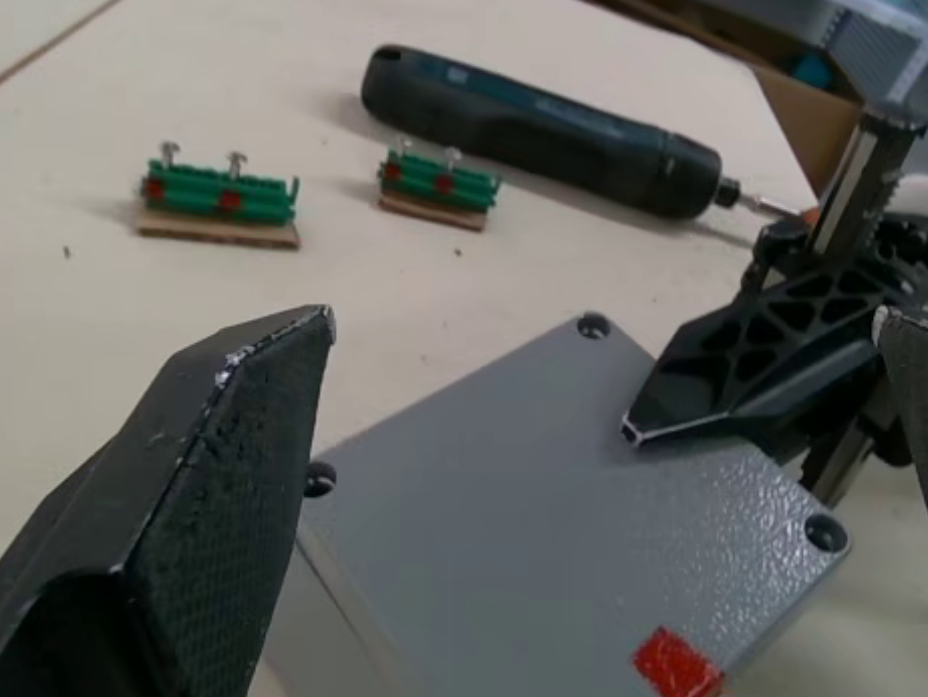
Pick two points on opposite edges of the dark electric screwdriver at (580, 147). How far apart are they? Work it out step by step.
True size: about 3.6 cm
Edges: (568, 185), (593, 110)
Size in the image = sqrt((593 - 568)^2 + (185 - 110)^2) = 79 px
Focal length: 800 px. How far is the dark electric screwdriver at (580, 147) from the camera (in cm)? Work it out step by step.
Depth = focal length * true size / size in the image = 800 * 3.6 / 79 = 36.5 cm
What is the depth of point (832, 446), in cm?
20.5
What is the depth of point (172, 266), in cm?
24.3
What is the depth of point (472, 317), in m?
0.277
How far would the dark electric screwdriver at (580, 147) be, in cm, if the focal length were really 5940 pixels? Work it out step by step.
Depth = focal length * true size / size in the image = 5940 * 3.6 / 79 = 270.7 cm
